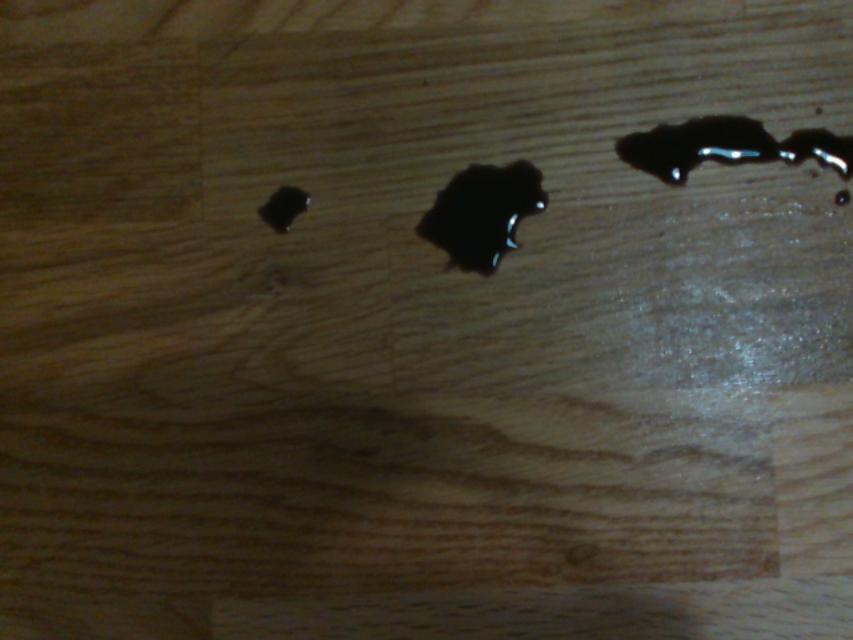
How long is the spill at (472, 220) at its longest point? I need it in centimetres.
3.4

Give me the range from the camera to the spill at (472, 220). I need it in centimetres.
22.6

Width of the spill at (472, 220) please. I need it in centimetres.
2.4

